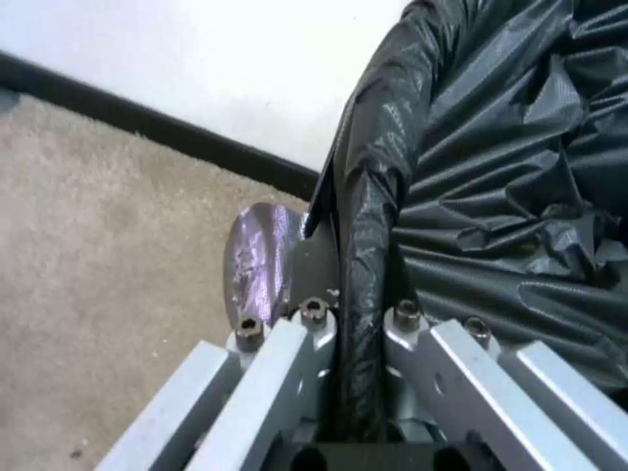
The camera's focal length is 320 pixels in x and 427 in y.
**Question:** Find the depth of the spot at pixel (x=58, y=331).
A. 16 inches B. 30 inches
**Answer:** A

**Question:** In this image, is the spot at pixel (x=202, y=154) over 30 inches away from the camera?
A. Yes B. No
**Answer:** B

**Question:** At what distance from the camera does the spot at pixel (x=179, y=41) appear?
A. 38 inches B. 20 inches C. 10 inches D. 75 inches
**Answer:** B

